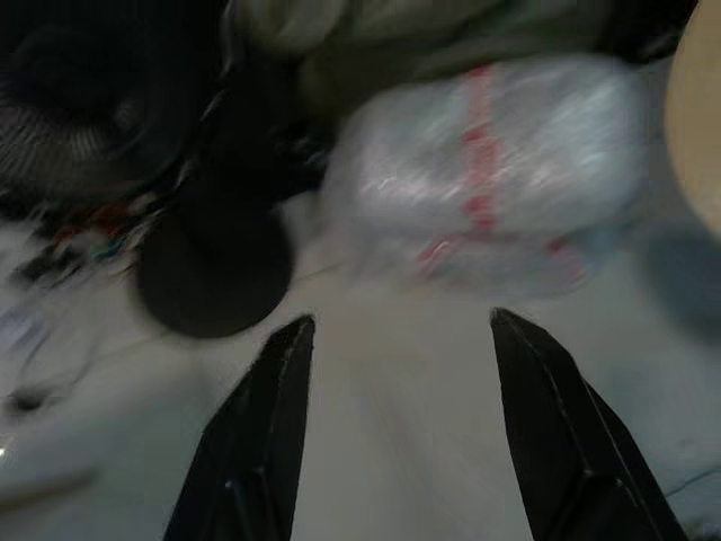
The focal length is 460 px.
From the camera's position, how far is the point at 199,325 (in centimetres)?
82.8

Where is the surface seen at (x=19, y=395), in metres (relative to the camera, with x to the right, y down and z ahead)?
(-0.633, 0.231, 0.839)

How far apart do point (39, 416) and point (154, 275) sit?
321 mm

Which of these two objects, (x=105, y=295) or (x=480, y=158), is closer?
(x=480, y=158)

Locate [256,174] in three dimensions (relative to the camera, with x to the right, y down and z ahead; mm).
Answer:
(-217, -191, 923)

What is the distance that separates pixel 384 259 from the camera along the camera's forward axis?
792 millimetres

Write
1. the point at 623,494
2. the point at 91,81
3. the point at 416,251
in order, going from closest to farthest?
the point at 623,494 < the point at 91,81 < the point at 416,251

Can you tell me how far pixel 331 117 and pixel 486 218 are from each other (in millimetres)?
367

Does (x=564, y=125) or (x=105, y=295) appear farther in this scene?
(x=105, y=295)

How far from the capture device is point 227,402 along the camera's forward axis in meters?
0.078

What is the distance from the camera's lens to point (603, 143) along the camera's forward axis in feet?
1.947

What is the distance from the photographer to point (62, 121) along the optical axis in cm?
57.2

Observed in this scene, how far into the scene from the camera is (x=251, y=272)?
84.8cm

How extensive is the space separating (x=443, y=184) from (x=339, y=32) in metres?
0.252

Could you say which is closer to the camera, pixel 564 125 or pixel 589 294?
pixel 564 125

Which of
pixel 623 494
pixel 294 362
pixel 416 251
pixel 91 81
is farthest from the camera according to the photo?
pixel 416 251

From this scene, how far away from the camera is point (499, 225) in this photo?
655 mm

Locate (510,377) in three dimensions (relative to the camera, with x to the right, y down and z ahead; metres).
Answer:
(0.031, 0.023, 0.097)

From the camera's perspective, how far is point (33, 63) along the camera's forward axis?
0.531 metres

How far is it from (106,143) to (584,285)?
79.7 centimetres

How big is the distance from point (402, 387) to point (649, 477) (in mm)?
731

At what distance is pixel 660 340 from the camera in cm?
81.3

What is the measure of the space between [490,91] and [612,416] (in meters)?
0.646
